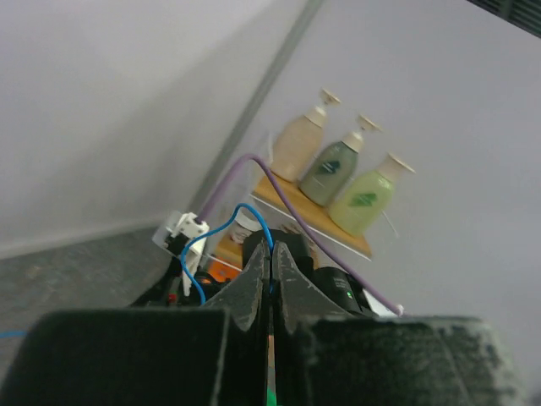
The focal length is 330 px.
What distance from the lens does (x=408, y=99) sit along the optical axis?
808 mm

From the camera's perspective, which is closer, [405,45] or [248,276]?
[248,276]

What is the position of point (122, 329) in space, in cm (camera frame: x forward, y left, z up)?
(3.2, 1.5, -1.2)

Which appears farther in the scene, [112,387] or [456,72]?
[456,72]

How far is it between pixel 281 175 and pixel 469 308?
1.826 feet

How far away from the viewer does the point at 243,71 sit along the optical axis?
0.889 m

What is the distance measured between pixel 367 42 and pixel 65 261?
90.3 centimetres

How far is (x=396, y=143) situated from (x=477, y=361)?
86.7 cm

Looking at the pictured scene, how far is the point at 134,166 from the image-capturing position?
2.745 ft

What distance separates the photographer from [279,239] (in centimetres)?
32.5

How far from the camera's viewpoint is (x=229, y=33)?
0.762 m

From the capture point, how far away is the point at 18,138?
22.73 inches

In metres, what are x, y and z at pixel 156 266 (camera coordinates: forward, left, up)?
(0.898, 0.323, -0.169)

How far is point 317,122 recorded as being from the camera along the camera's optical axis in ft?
2.238

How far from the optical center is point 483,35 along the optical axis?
2.376ft

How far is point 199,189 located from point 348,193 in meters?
0.606

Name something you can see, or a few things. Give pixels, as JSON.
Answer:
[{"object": "blue cord", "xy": [246, 205]}]

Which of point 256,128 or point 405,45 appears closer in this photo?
point 405,45
